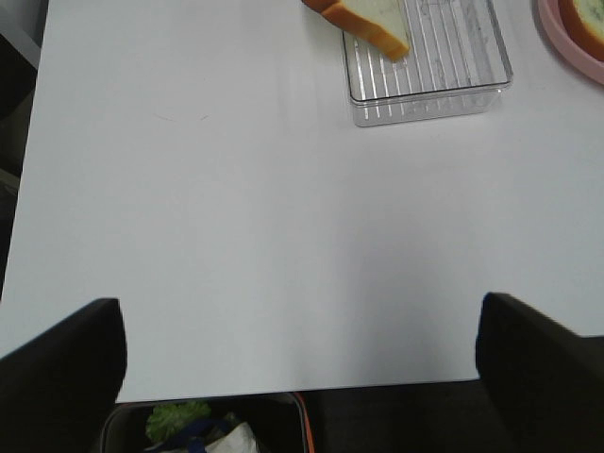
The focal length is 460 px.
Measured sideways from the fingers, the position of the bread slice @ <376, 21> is 7.0 cm right.
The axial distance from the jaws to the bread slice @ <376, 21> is 33.1 cm.
